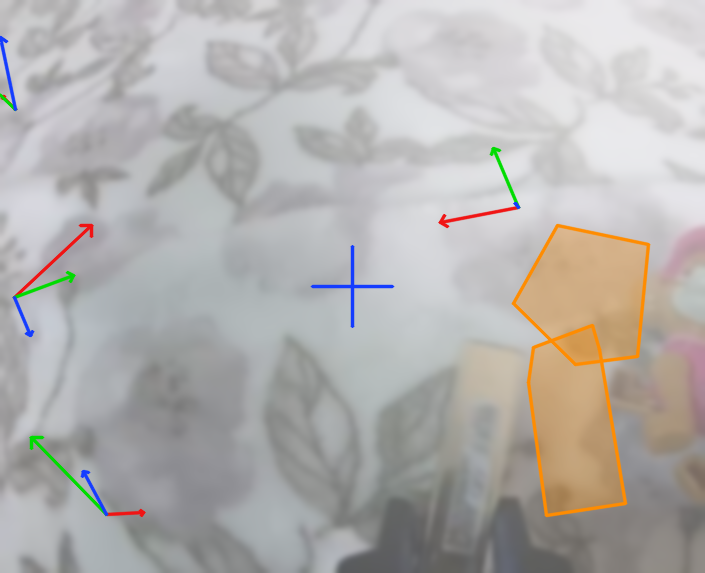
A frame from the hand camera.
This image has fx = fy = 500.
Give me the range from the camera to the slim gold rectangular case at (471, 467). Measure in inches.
4.3
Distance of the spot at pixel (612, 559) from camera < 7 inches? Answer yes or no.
yes
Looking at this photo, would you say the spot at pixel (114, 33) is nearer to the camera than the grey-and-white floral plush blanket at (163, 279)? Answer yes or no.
no
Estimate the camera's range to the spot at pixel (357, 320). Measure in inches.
5.9
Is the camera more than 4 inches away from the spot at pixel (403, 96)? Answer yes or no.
yes
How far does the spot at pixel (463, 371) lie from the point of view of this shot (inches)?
4.8
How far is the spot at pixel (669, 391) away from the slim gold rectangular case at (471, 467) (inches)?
2.0
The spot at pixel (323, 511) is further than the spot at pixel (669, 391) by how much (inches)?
1.1
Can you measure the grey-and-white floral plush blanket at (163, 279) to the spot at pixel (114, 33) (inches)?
7.9
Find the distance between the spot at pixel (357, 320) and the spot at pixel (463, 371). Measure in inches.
1.6
